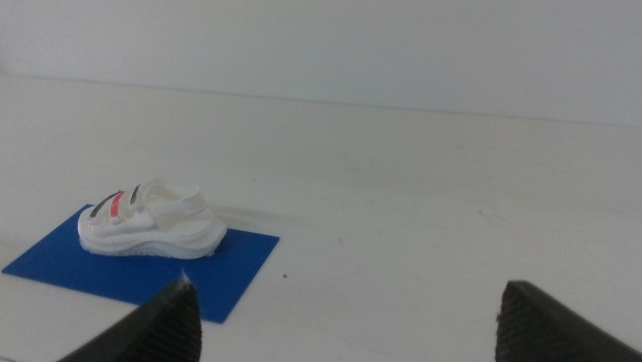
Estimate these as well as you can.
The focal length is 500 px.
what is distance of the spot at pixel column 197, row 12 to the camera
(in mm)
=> ~668mm
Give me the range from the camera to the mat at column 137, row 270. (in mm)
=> ~385mm
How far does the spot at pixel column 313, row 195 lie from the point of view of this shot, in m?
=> ~0.468m
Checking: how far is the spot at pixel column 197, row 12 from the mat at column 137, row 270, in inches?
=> ~16.1in
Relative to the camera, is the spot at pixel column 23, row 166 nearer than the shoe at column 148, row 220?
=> No
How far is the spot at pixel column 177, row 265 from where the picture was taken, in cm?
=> ~39.0cm
